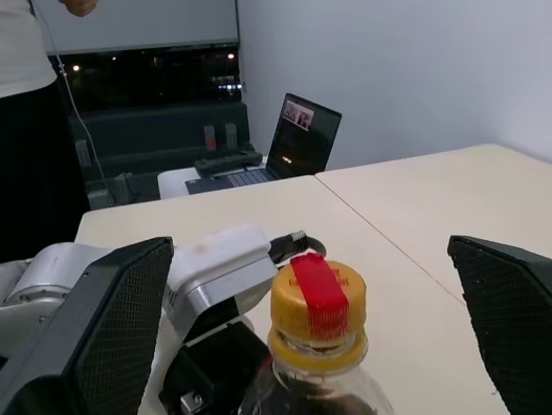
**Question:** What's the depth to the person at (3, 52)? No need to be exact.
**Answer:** 77 cm.

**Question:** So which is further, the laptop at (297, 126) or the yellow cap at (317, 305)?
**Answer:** The laptop.

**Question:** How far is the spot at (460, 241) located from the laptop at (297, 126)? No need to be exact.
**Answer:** 89 cm.

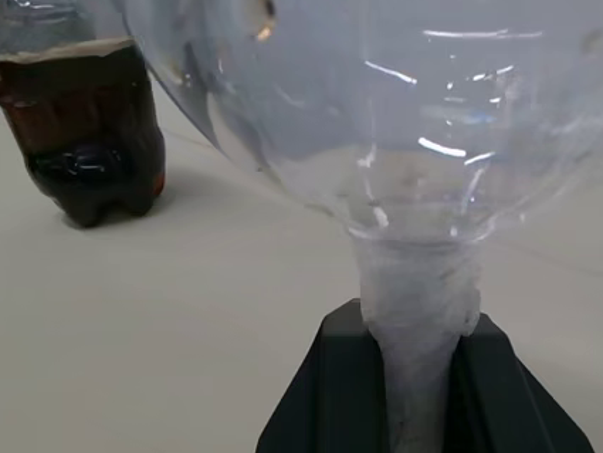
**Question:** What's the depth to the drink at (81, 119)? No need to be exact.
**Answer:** 28 cm.

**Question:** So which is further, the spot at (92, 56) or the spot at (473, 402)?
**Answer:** The spot at (92, 56).

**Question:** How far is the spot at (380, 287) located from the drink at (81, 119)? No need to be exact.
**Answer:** 25 cm.

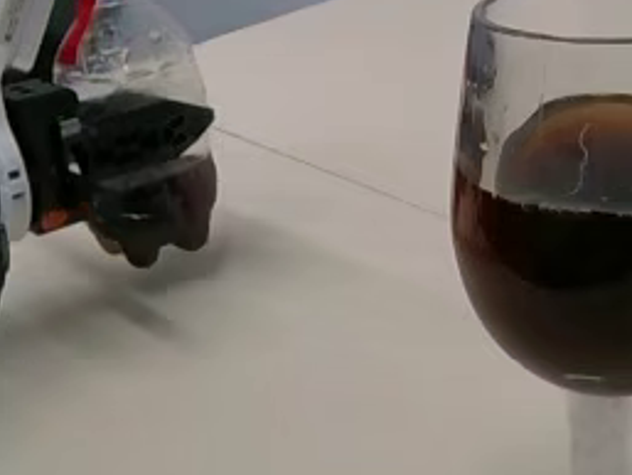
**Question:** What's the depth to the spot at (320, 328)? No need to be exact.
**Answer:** 43 cm.

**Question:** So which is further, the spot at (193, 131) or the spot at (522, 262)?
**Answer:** The spot at (193, 131).

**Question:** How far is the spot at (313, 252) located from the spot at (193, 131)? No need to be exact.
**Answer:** 9 cm.

